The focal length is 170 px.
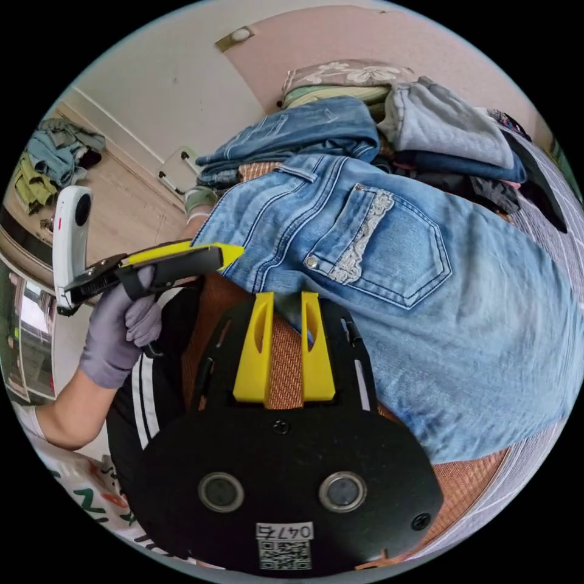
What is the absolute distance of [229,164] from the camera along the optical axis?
0.833 ft

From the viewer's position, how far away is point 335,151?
0.597ft
